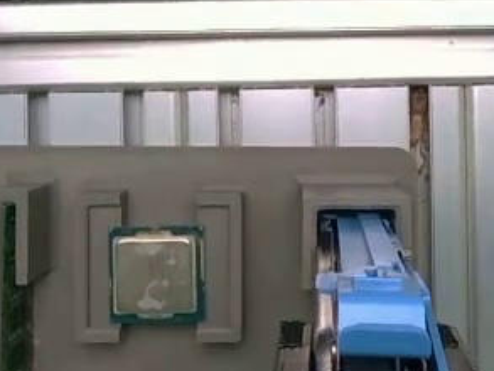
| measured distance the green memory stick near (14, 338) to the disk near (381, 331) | 18.6 centimeters |
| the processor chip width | 3.6 centimeters |
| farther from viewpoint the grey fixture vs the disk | The grey fixture |
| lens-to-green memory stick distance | 25.3 centimeters |
